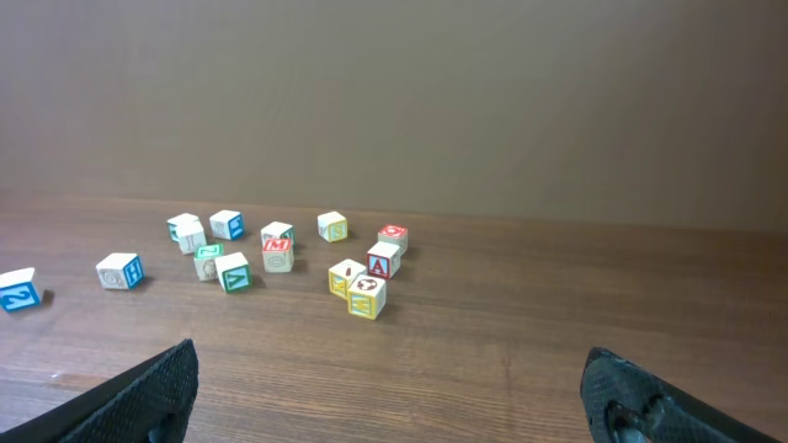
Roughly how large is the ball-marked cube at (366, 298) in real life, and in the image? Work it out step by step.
Actual size: about 4.0 cm
Opposite edges: (362, 317), (371, 277)
Size in pixels = sqrt((371 - 362)^2 + (317 - 277)^2) = 41 px
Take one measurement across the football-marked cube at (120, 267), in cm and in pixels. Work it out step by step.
Actual size: about 3.8 cm
Opposite edges: (120, 254), (120, 288)
Size in pixels = 288 - 254 = 34 px
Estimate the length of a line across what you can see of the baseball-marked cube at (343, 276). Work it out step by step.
Actual size: about 4.2 cm
Opposite edges: (331, 292), (355, 262)
Size in pixels = sqrt((355 - 331)^2 + (292 - 262)^2) = 38 px
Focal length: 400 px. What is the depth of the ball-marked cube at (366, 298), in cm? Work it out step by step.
Depth = focal length * actual size / size in pixels = 400 * 4.0 / 41 = 39.0 cm
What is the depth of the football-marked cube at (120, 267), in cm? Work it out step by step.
Depth = focal length * actual size / size in pixels = 400 * 3.8 / 34 = 44.7 cm
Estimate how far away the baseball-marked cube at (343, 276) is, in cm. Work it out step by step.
Depth = focal length * actual size / size in pixels = 400 * 4.2 / 38 = 44.2 cm
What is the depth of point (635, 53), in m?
0.511
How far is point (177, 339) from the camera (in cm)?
37.3
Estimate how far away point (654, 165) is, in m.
0.567
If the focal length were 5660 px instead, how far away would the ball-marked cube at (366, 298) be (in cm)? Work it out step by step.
Depth = focal length * actual size / size in pixels = 5660 * 4.0 / 41 = 552.2 cm
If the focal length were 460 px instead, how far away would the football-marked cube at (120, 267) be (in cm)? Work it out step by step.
Depth = focal length * actual size / size in pixels = 460 * 3.8 / 34 = 51.4 cm
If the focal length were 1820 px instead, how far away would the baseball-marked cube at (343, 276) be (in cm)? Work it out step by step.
Depth = focal length * actual size / size in pixels = 1820 * 4.2 / 38 = 201.2 cm
